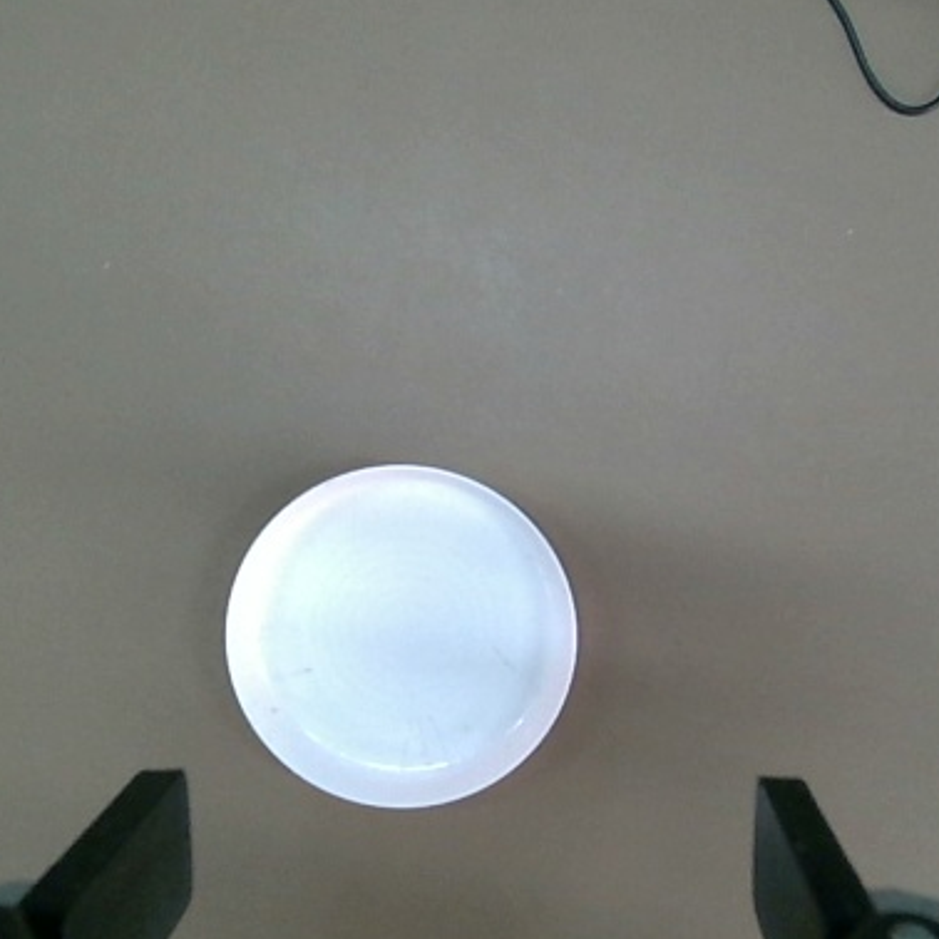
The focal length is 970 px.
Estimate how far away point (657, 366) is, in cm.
52.0
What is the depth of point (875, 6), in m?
0.511
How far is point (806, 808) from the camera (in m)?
0.134
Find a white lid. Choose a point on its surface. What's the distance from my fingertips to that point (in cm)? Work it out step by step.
Where the fingertips would meet: pixel (482, 801), depth ≈ 16.4 cm
White lid: pixel (398, 622), depth ≈ 51.9 cm
Ahead = object depth - fingertip depth = 51.9 - 16.4 = 35.5 cm
Right of the fingertips ≈ -6.8 cm
Down from the fingertips ≈ 3.3 cm
Distance = sqrt(ahead^2 + right^2 + down^2) = sqrt(35.5^2 + (-6.8)^2 + 3.3^2) = 36.3 cm
